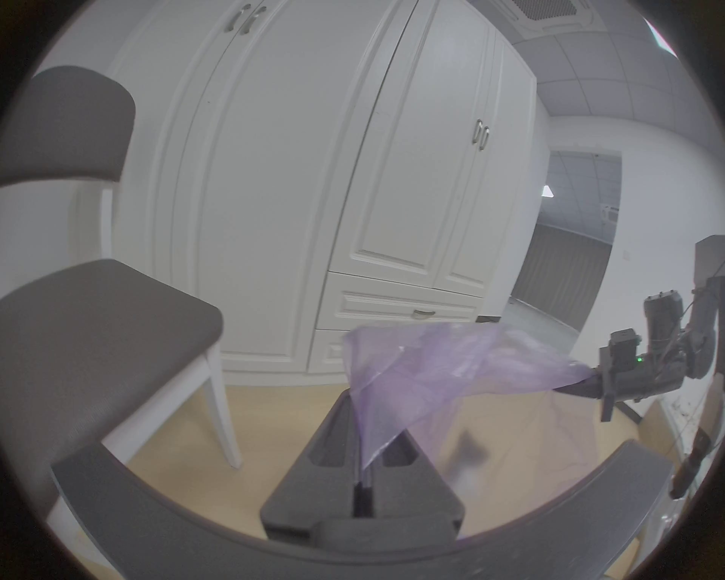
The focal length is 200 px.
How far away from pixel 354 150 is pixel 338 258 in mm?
280

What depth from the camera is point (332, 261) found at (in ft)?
1.69

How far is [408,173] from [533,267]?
6236 millimetres

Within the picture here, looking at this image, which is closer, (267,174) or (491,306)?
(267,174)

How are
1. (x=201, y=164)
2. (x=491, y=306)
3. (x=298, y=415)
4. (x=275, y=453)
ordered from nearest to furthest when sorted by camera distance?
(x=201, y=164) → (x=275, y=453) → (x=298, y=415) → (x=491, y=306)

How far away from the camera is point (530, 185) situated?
156.1 centimetres

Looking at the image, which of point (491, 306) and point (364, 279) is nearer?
point (364, 279)

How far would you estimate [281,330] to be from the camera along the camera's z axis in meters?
0.54

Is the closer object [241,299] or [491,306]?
[241,299]

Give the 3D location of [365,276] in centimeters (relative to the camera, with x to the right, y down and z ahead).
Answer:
(0.8, -4.2, 57.3)

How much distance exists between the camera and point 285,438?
452 millimetres

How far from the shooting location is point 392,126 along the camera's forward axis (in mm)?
422

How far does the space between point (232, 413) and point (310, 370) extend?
0.29 meters

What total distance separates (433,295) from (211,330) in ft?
2.25

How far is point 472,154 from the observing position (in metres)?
0.54

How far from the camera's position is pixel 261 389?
585 millimetres

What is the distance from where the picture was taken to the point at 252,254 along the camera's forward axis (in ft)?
1.40

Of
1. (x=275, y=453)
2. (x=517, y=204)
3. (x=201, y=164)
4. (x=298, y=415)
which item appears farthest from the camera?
(x=517, y=204)

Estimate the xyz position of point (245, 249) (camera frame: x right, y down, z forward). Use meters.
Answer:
(-0.277, -0.098, 0.417)

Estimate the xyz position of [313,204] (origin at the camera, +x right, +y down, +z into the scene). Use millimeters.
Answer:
(-118, -207, 439)

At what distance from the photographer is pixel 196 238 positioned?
35.7cm

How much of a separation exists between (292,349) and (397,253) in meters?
0.44

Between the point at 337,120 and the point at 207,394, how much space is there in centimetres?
61.2
